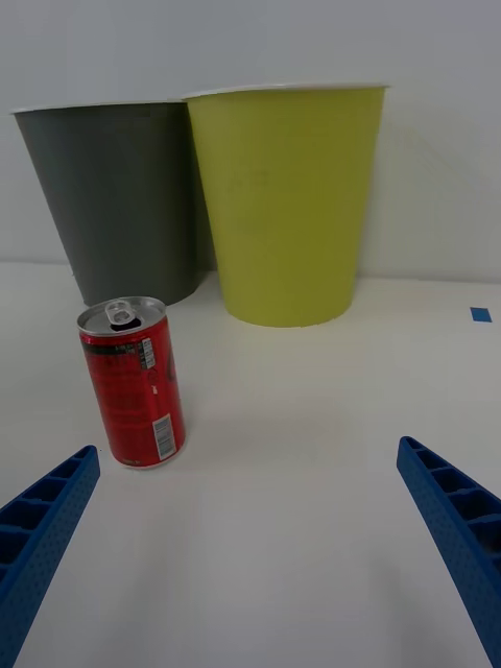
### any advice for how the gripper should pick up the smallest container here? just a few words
grip its sides gently, keep upright

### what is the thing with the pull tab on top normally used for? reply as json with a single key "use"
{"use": "holding a drink"}

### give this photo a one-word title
containers

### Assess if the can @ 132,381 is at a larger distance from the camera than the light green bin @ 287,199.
no

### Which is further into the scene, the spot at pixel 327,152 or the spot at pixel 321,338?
spot at pixel 321,338

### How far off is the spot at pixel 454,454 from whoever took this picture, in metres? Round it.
0.27

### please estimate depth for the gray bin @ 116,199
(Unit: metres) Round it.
0.44

